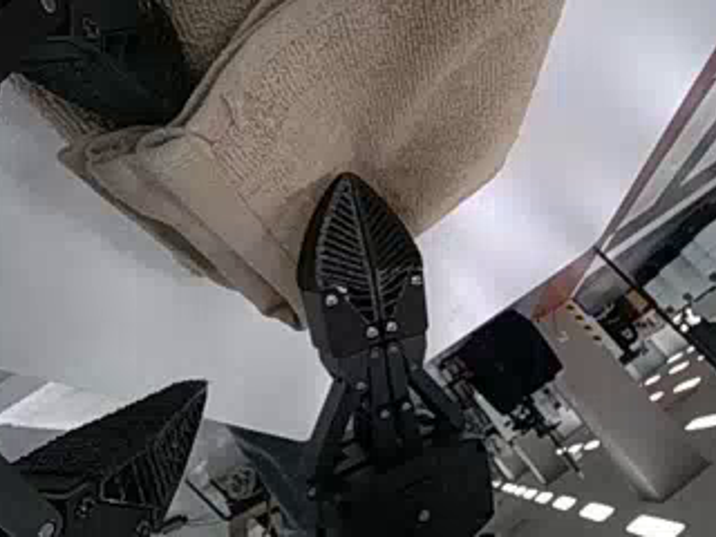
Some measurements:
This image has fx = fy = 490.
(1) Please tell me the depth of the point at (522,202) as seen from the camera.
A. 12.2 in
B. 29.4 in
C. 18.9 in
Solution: C
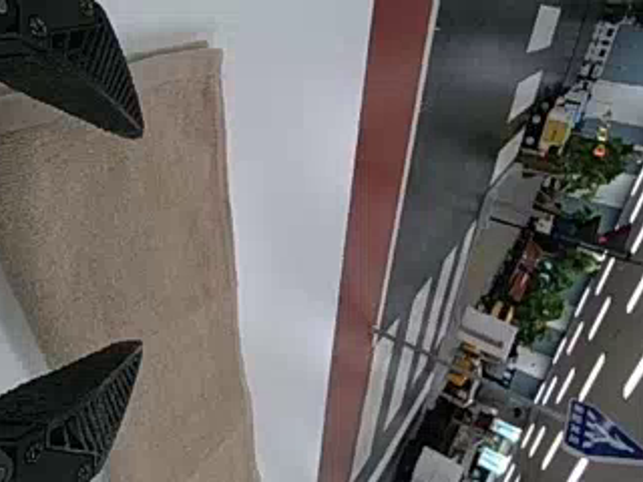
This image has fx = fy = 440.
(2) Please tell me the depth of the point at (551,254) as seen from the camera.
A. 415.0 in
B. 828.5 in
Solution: A
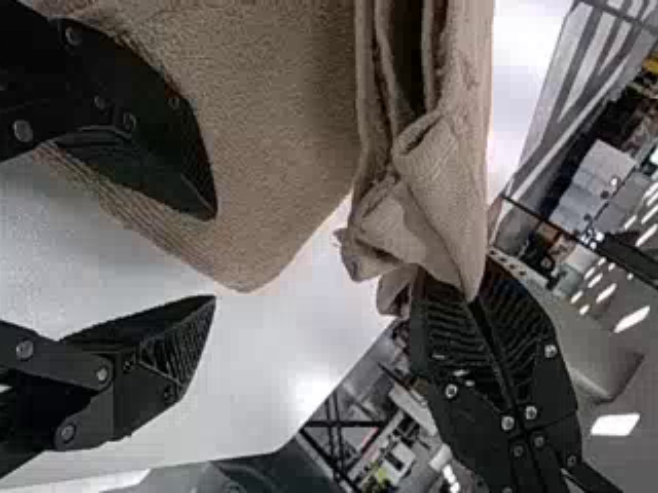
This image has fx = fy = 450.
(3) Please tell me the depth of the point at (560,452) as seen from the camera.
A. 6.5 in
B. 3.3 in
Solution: A
